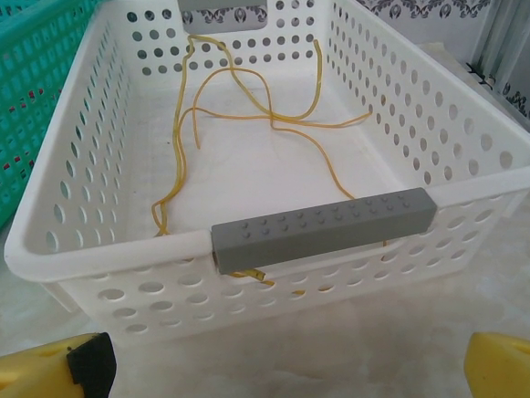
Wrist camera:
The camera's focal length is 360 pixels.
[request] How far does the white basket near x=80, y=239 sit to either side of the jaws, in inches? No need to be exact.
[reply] Left: 4 in.
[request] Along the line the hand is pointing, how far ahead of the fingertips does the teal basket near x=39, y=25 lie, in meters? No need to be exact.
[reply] 0.17 m.
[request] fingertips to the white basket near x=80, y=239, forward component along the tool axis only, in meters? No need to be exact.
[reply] 0.07 m.
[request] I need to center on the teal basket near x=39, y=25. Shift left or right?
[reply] Left.
